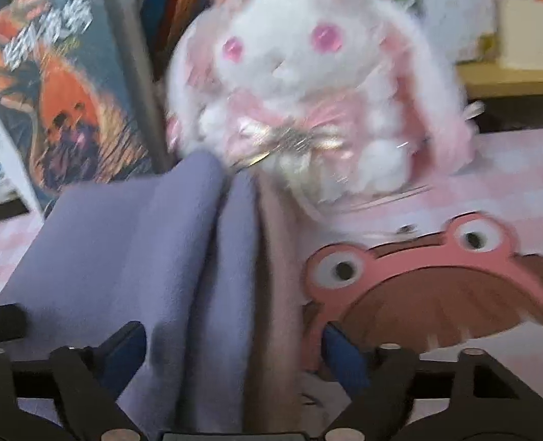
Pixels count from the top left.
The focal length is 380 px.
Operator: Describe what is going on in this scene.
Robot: Dark gripper fingers are positioned on either side of a folded purple-grey cloth standing on a table. Behind it are a white and pink plush bunny with a bow and a colorful printed item. The surface at the right shows a brown and red cartoon face with round eyes.
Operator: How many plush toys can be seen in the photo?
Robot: There is one plush toy.
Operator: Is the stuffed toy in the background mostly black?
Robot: No, it is mostly white with pink parts.
Operator: What's the camera's distance to the purple garment near (153, 254)? I need it in inches. Reply in plain English.
Robot: The depth of the purple garment near (153, 254) is 7.1 inches.
Operator: farther from camera: pixel (187, 288) or pixel (448, 88)? Reply in plain English.
Robot: Of pixel (187, 288) and pixel (448, 88), the more distant from the viewpoint is pixel (448, 88).
